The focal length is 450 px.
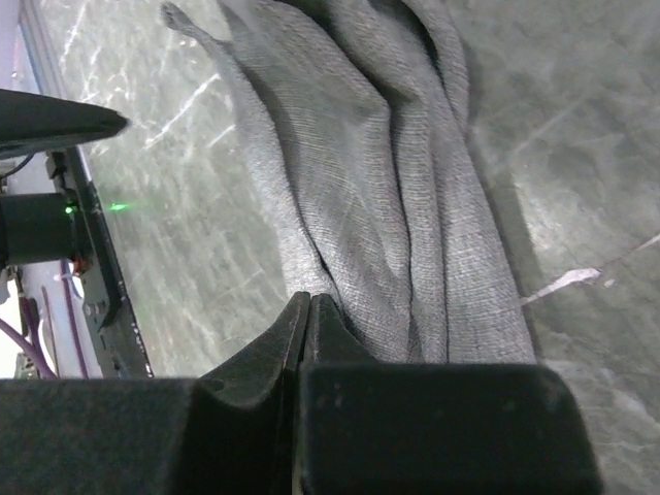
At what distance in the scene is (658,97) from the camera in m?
0.095

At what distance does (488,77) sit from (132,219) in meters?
0.289

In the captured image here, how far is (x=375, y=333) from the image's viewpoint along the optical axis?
0.434 ft

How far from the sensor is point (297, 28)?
0.136m

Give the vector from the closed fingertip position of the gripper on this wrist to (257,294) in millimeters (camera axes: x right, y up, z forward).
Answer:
(-30, -5, 72)

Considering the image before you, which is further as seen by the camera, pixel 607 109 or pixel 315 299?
pixel 315 299

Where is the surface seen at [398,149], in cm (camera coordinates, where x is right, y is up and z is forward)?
(2.0, 2.8, 12.9)

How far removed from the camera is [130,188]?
13.13 inches

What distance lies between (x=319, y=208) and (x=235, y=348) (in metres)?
0.127

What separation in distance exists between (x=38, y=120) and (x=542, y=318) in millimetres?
156

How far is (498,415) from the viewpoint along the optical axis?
3.1 cm

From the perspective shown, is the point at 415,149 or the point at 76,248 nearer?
the point at 415,149

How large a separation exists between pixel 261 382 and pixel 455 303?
0.069 m

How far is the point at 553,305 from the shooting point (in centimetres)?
11.7

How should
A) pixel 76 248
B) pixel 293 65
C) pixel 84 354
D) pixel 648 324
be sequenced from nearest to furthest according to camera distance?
pixel 648 324 < pixel 293 65 < pixel 76 248 < pixel 84 354

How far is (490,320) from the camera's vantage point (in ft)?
0.398

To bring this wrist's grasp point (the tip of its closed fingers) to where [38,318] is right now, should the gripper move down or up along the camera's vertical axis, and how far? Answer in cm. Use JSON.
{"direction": "down", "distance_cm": 8.7}

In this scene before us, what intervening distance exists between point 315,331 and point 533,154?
0.072m

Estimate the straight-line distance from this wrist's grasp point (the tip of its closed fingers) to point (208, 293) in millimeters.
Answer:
129

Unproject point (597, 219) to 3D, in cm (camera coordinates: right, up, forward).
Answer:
(6.4, 0.7, 10.6)

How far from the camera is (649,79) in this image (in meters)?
0.096

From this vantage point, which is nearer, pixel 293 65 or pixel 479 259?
pixel 479 259

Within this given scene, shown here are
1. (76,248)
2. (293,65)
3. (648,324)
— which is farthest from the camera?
(76,248)

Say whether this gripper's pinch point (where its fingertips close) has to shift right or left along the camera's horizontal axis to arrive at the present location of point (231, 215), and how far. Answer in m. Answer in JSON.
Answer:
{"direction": "left", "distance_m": 0.045}

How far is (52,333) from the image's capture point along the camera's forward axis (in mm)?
597

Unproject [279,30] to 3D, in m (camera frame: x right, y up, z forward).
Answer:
(-0.016, 0.069, 0.142)

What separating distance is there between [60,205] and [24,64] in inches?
10.28
